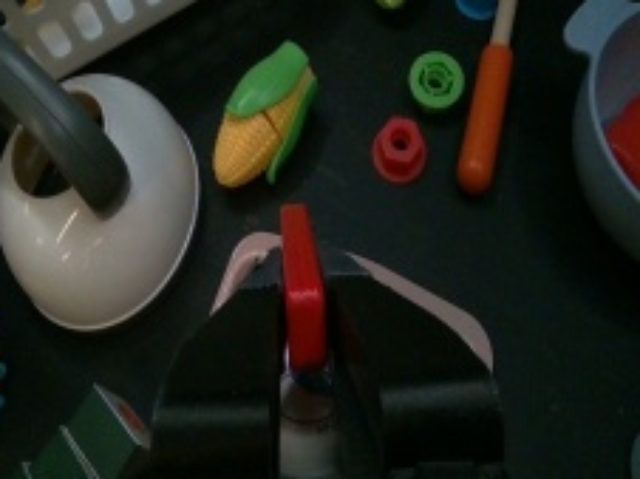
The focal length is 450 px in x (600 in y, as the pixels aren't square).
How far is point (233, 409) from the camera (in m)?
0.071
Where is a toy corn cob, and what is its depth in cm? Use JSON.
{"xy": [264, 117], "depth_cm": 26.4}
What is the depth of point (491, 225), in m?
0.254
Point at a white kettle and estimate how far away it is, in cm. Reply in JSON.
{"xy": [92, 250], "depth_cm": 23.2}
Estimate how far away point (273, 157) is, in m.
0.272
